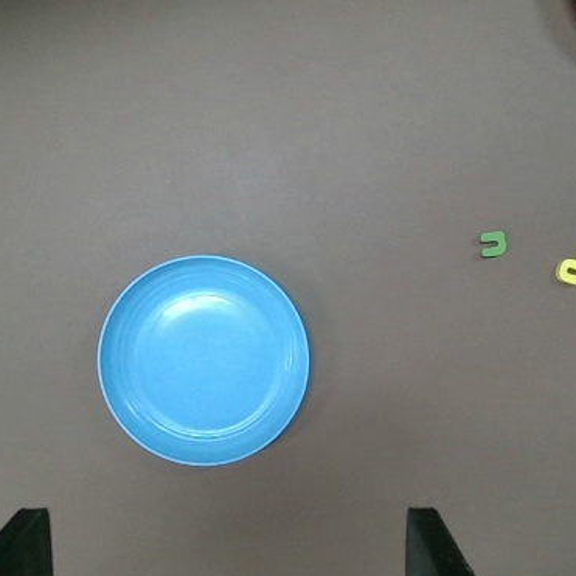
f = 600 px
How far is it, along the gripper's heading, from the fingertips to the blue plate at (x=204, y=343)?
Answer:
41.6 cm
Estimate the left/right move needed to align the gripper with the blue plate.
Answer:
left 5.3 cm
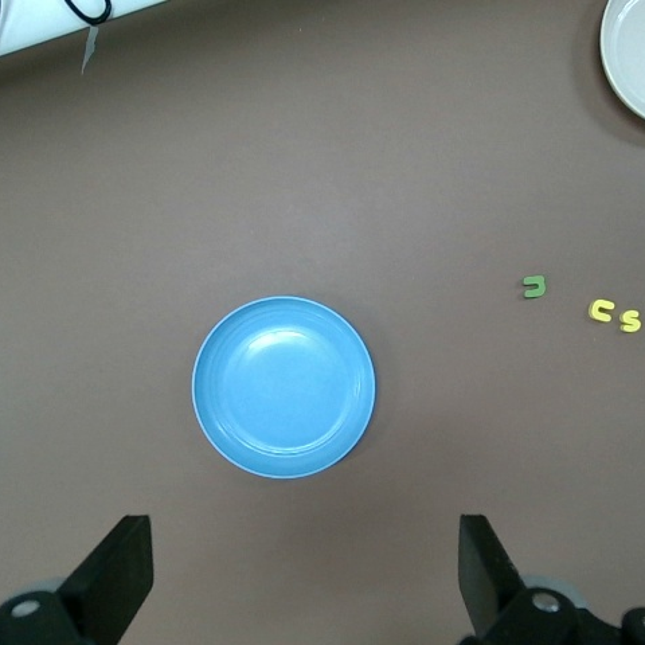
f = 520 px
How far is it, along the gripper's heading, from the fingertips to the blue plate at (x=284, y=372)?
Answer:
41.6 cm
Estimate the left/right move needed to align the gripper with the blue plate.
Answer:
left 5.3 cm
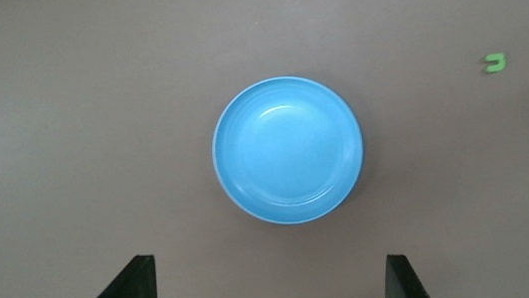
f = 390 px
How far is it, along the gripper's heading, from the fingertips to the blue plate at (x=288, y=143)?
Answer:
36.9 cm
